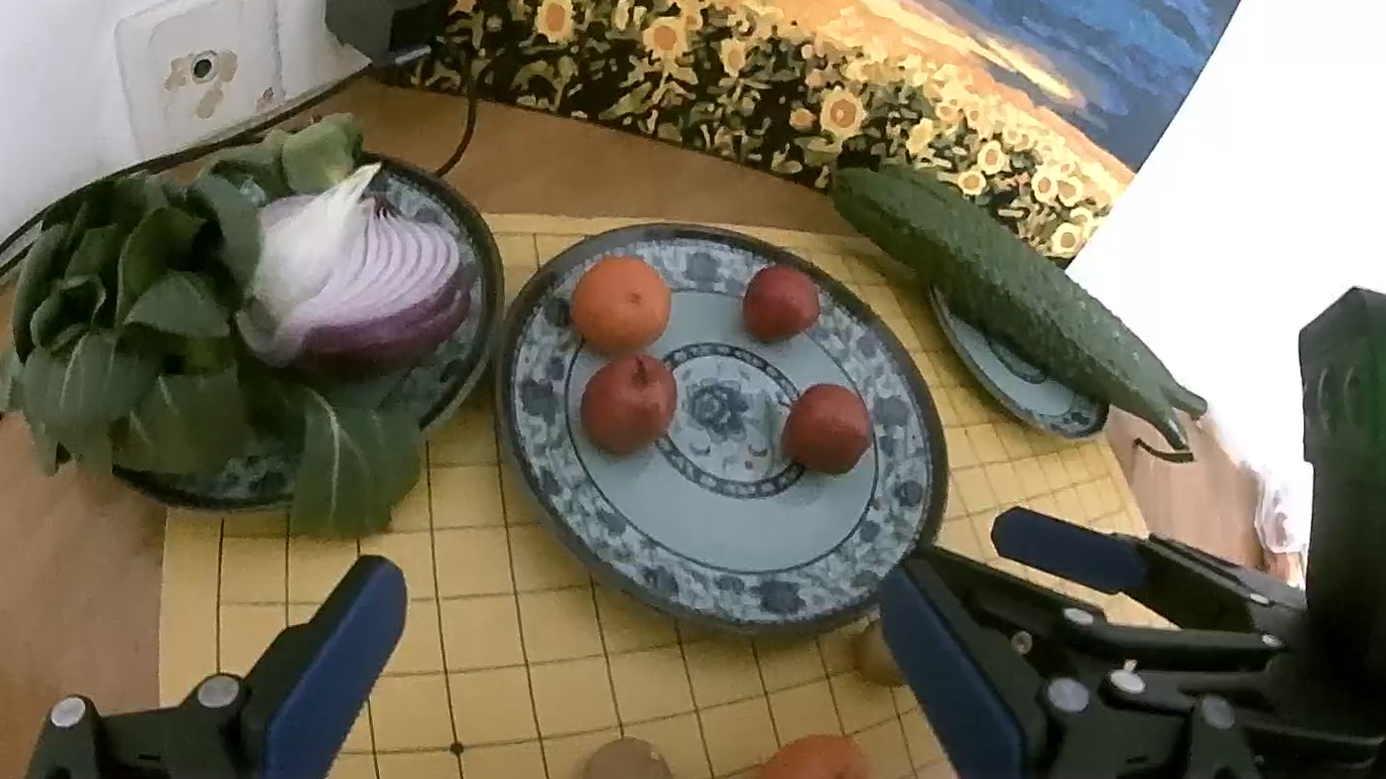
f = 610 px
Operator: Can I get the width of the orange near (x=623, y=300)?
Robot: 35 millimeters
